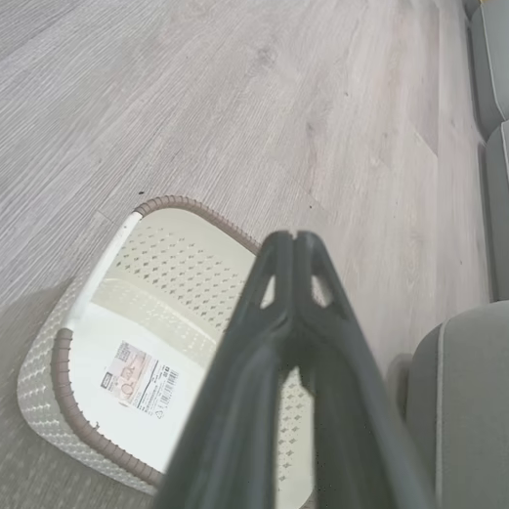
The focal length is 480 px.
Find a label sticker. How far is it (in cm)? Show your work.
Pixel: (138, 379)
Endpoints: (111, 365), (171, 398)
Size in the image = sqrt((171 - 111)^2 + (398 - 365)^2) = 68 px
Actual size ≈ 7.7 cm
Distance from the camera = focal length * actual size / size in the image = 480 * 7.7 / 68 = 54.4 cm
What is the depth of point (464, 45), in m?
2.532
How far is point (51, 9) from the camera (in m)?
0.633
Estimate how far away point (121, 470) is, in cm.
37.1
